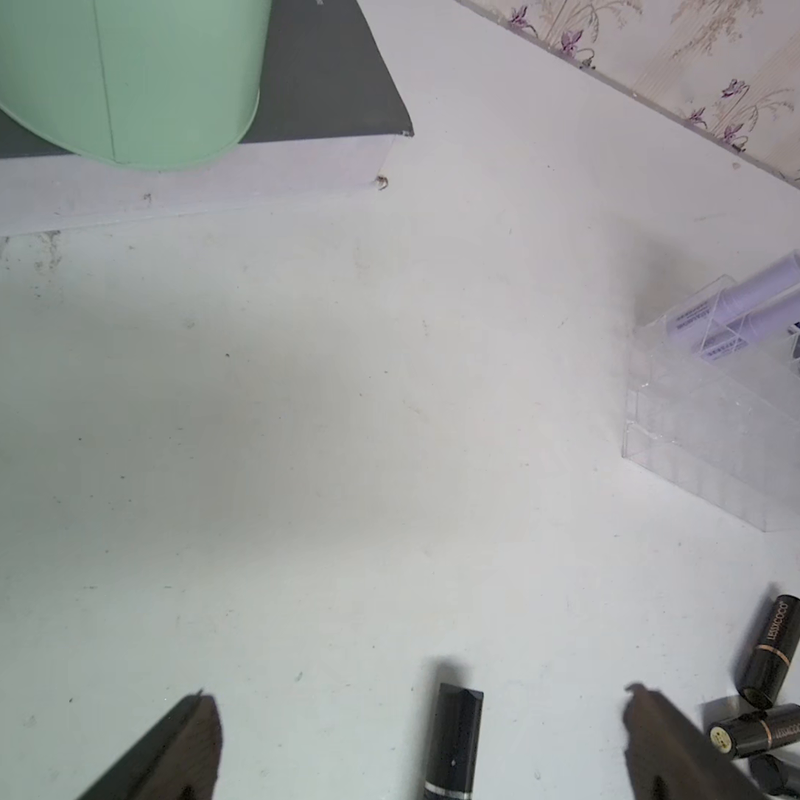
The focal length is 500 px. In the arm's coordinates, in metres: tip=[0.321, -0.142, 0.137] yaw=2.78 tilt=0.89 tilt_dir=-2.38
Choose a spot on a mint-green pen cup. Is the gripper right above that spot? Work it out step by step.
Mint-green pen cup: at (127, 78)
Spot straight below the gripper: (278, 656)
Error right in the picture ≈ -0.077 m
Error up in the picture ≈ 0.169 m
Picture right, in the arm's axes = (cos(yaw), sin(yaw)) = (cos(2.78), sin(2.78)) = (-0.935, 0.354)
Picture up, in the arm's axes = (-sin(yaw), cos(yaw)) = (-0.354, -0.935)
Move = error right × picture right + error up × picture up = -0.077 × (-0.935, 0.354) + 0.169 × (-0.354, -0.935) = (0.012, -0.185) m
Target = tip + move = (0.321, -0.142) + (0.012, -0.185) = (0.333, -0.327) m
Length of the move = √(0.012² + (-0.185)²) = 0.185 m
Lined up (within 0.02 m)? 0.185 ≥ 0.02, so no
